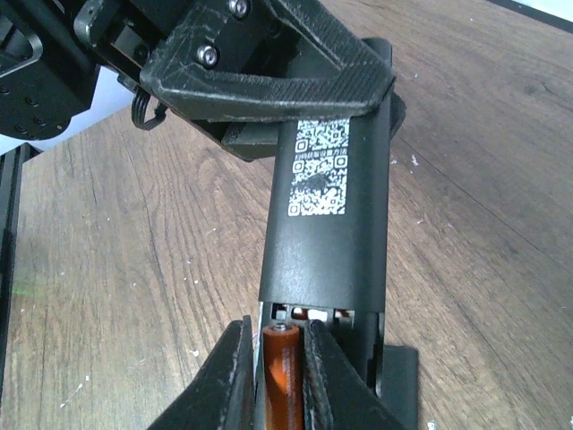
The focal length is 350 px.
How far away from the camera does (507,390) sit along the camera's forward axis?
22.6 centimetres

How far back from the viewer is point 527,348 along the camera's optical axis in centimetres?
23.5

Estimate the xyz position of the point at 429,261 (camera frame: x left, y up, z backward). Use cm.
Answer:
(-12.0, -3.8, -28.8)

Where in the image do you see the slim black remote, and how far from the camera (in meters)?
[327, 224], 0.103 meters

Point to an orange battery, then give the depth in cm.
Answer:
(281, 372), 8.8 cm

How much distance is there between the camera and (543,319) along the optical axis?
242mm

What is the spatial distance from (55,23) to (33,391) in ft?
1.066

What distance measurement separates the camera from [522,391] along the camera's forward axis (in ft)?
0.733

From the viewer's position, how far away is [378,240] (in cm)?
10.0

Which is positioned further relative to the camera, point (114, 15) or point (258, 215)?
point (258, 215)

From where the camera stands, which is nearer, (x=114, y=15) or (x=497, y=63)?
(x=114, y=15)

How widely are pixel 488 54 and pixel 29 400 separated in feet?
1.974

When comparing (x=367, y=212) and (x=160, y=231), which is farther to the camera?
(x=160, y=231)

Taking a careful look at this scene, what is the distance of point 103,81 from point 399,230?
541 mm

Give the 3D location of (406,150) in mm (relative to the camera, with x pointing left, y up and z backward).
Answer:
(-126, 66, -359)

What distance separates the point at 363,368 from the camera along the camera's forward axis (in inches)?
3.55

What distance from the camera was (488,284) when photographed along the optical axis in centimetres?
26.5

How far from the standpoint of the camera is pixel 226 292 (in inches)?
12.85

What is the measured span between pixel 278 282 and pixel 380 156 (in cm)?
4.9
